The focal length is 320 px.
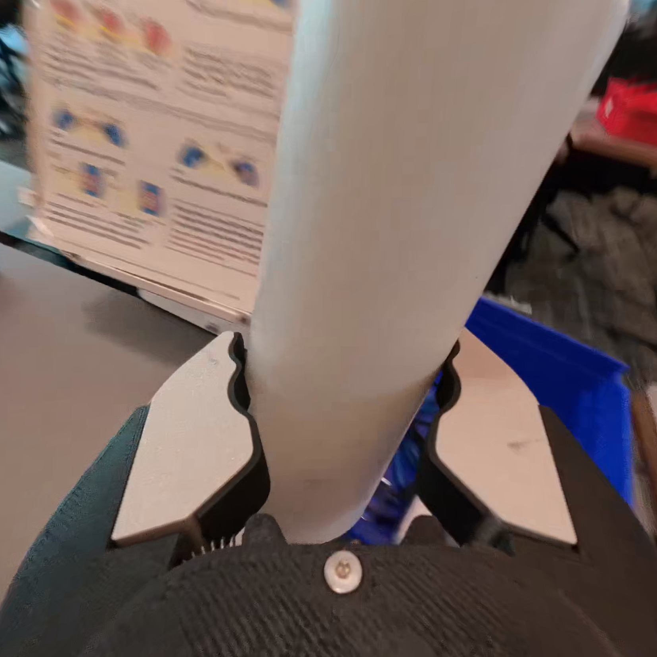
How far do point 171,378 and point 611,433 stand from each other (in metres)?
0.378

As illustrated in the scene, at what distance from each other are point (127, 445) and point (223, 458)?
24 millimetres

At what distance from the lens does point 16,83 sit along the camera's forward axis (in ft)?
9.205

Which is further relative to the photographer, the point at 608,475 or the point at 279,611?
the point at 608,475

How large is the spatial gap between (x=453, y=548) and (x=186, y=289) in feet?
1.072

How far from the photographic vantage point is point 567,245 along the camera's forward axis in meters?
2.160

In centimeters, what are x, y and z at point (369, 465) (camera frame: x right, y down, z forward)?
(1.5, 4.9, 11.0)

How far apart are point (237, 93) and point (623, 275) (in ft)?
8.595

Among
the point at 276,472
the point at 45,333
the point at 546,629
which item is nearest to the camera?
the point at 546,629

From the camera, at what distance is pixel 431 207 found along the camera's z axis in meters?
0.067

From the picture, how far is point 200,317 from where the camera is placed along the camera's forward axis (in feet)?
1.452

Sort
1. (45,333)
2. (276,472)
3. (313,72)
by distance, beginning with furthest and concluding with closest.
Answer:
1. (45,333)
2. (276,472)
3. (313,72)

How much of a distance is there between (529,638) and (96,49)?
1.452ft

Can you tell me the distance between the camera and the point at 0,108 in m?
2.576

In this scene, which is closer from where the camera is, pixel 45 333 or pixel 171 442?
pixel 171 442

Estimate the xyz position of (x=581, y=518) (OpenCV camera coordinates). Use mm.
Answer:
(48, 36, 57)

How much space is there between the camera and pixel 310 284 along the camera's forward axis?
0.264 feet

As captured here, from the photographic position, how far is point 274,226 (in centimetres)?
8.5

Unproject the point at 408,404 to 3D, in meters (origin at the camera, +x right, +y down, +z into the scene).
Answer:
(0.025, 0.024, 0.099)

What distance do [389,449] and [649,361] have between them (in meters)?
2.086

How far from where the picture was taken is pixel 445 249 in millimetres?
71

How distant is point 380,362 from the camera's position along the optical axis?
86 millimetres

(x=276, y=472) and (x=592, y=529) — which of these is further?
(x=276, y=472)
